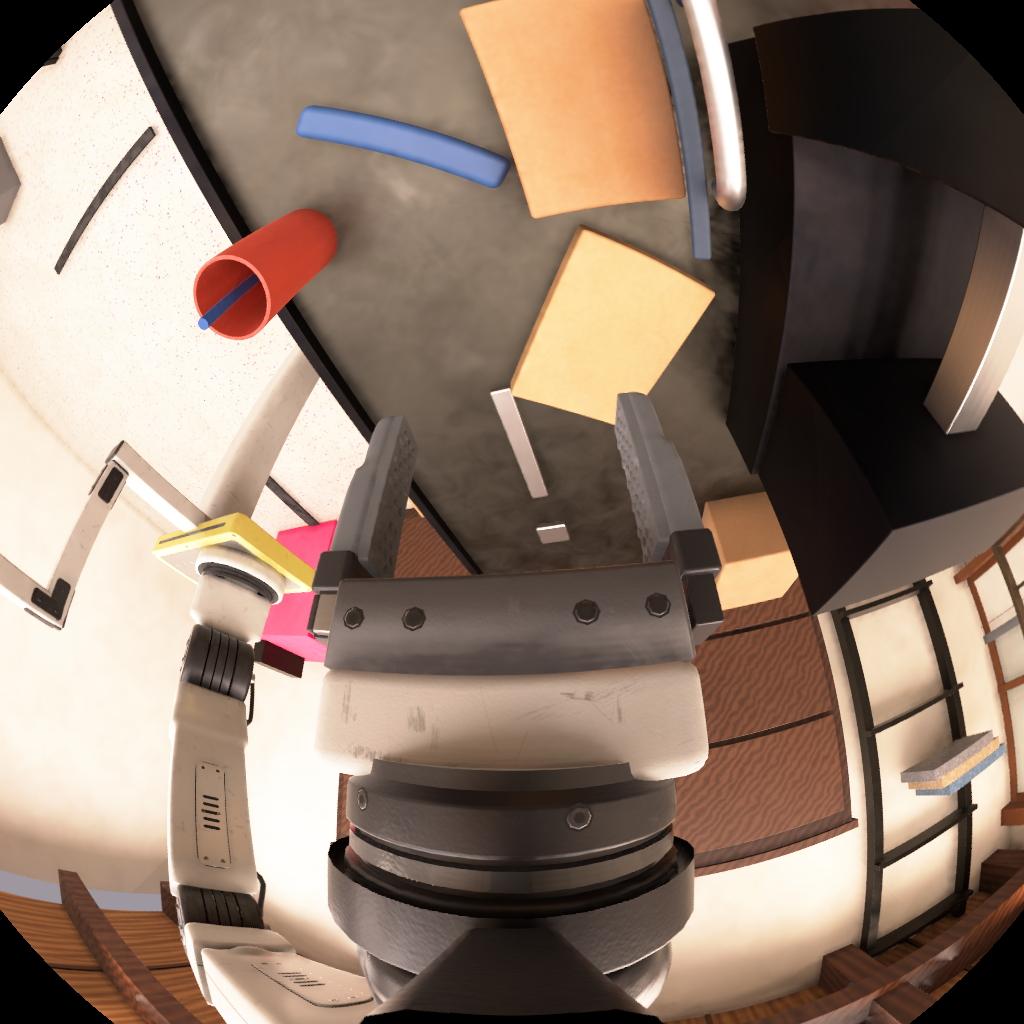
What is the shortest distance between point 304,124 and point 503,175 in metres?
0.168

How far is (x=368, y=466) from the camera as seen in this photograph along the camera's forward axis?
11.0 centimetres

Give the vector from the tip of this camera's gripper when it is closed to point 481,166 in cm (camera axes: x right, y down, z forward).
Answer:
(-2.3, -22.9, 8.5)

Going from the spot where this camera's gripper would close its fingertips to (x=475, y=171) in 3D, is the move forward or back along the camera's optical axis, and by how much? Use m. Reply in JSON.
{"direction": "forward", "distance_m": 0.089}

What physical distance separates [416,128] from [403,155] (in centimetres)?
2.5

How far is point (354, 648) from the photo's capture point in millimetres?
67

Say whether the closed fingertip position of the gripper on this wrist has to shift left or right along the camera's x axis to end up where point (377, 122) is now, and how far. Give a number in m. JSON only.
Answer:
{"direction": "left", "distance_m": 0.099}

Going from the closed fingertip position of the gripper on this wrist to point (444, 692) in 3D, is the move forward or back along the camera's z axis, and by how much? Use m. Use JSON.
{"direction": "back", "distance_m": 0.067}

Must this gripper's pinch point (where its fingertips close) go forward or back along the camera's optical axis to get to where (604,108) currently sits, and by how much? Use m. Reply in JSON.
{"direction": "forward", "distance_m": 0.027}

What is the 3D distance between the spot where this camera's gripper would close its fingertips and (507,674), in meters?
0.087

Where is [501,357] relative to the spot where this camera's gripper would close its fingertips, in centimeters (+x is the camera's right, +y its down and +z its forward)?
(-1.1, -13.1, 26.0)

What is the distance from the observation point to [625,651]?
0.199 ft

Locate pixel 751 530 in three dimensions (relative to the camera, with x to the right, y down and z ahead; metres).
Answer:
(0.375, 0.029, 0.532)

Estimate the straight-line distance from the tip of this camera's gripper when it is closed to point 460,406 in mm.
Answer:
332

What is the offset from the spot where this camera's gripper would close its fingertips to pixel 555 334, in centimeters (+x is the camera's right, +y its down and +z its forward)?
(4.1, -13.5, 21.1)

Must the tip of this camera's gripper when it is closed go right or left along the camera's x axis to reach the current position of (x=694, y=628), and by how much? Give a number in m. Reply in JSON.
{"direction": "right", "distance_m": 0.038}

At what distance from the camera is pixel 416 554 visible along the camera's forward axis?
1842 millimetres

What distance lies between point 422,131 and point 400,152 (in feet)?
0.078

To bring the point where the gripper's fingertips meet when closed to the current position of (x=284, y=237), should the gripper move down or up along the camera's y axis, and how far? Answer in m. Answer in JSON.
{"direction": "up", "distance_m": 0.169}

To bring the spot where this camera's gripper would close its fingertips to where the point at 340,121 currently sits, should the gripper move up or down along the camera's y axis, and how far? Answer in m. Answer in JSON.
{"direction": "up", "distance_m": 0.262}
